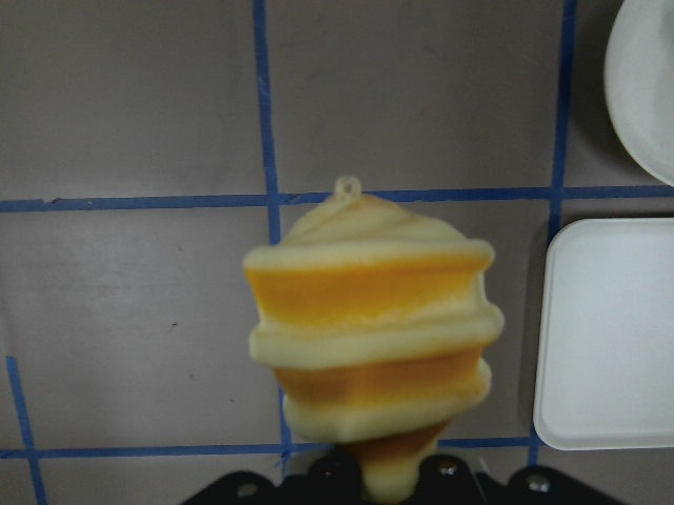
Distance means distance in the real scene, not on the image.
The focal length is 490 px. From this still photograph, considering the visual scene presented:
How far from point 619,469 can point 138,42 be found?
58.0 centimetres

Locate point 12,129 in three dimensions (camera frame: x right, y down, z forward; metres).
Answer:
(-0.262, -0.099, 0.391)

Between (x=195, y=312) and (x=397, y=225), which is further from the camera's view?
(x=195, y=312)

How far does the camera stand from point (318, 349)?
0.336 ft

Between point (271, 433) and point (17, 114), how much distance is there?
1.148 feet

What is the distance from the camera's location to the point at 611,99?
369mm

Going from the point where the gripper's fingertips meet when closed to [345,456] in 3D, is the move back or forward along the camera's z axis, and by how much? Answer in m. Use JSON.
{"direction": "back", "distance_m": 0.041}

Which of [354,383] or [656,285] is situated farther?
[656,285]

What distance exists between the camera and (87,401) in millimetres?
453

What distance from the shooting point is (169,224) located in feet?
1.35

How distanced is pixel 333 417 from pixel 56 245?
39.4cm

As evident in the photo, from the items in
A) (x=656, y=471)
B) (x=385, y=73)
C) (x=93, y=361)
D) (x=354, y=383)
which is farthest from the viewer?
(x=656, y=471)

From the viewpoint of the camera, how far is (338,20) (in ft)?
1.22

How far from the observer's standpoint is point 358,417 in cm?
10.4

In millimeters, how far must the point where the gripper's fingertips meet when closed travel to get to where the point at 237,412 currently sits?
330

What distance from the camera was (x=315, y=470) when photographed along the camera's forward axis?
0.374 feet

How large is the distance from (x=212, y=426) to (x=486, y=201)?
1.060 feet

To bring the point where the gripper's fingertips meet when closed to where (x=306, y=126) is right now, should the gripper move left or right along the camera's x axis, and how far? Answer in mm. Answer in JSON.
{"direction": "left", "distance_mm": 38}

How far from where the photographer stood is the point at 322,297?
10.4cm

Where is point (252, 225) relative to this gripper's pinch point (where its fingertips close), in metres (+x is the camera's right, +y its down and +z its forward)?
(-0.085, -0.080, 0.253)

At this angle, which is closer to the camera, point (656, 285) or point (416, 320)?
point (416, 320)

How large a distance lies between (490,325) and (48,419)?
0.42m

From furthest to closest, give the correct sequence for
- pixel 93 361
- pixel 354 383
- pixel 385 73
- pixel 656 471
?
pixel 656 471 → pixel 93 361 → pixel 385 73 → pixel 354 383

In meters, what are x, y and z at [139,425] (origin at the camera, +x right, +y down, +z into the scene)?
(-0.188, 0.163, 0.460)

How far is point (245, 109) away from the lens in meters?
0.39

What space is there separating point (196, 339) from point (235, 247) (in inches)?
3.67

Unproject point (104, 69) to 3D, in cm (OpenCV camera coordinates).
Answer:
(-18.2, -14.2, 38.0)
